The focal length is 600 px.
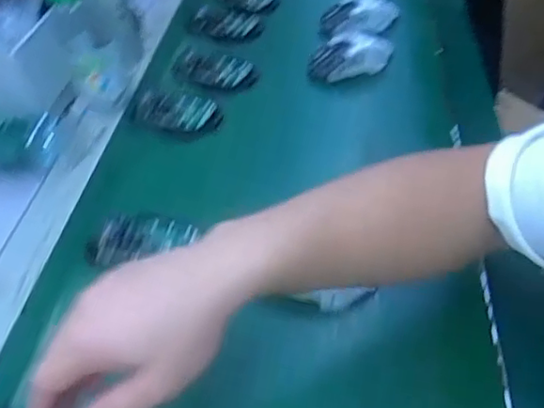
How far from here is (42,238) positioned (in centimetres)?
63.4

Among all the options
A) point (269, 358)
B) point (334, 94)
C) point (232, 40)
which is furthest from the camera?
point (232, 40)

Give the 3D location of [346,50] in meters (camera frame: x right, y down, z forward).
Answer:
(0.096, -0.199, 0.752)

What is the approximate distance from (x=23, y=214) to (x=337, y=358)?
35.8 centimetres

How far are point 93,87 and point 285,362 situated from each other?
42.3 centimetres

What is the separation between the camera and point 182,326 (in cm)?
36.5

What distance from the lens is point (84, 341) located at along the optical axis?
0.37 meters

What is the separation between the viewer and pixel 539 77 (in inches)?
33.38

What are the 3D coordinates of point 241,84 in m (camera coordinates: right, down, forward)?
(-0.037, -0.157, 0.774)

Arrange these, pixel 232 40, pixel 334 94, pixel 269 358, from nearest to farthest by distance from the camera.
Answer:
pixel 269 358, pixel 334 94, pixel 232 40

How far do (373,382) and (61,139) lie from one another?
1.403ft

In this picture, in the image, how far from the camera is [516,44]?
2.650ft

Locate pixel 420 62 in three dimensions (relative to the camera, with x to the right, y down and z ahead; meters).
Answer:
(0.197, -0.188, 0.766)

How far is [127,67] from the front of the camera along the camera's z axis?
794mm

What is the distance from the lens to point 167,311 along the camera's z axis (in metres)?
0.37

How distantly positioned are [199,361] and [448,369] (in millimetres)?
227

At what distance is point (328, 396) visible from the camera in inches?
19.55

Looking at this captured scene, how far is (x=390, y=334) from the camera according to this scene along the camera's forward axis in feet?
1.67

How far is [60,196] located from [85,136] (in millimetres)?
86

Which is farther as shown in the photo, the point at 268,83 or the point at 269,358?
the point at 268,83

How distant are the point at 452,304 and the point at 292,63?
1.346 ft
